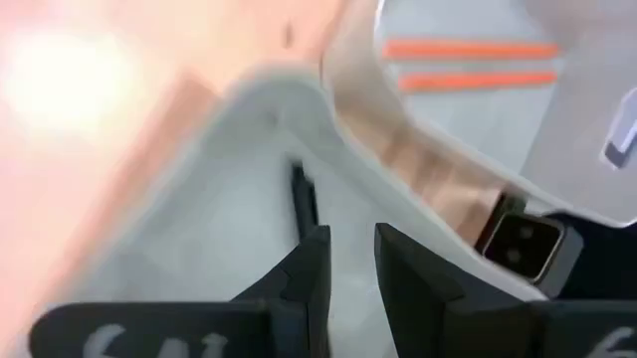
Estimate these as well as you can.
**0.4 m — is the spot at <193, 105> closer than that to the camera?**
yep

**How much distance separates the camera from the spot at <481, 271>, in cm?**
17.6 cm

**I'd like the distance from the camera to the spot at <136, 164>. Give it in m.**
0.165 m

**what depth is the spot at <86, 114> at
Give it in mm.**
155 mm

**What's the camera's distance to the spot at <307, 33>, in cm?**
18.5 cm

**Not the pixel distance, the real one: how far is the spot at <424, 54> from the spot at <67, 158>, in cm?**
21.2 cm

